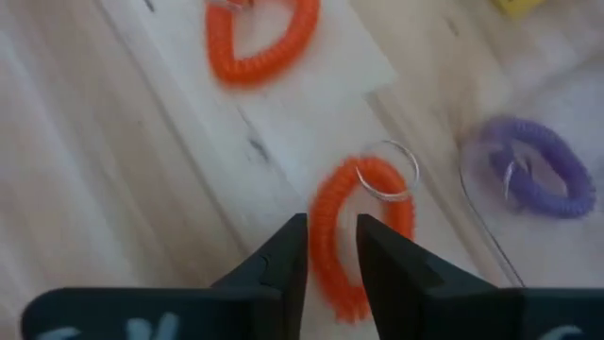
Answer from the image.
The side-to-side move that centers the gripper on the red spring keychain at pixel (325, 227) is 0.3 centimeters to the left.
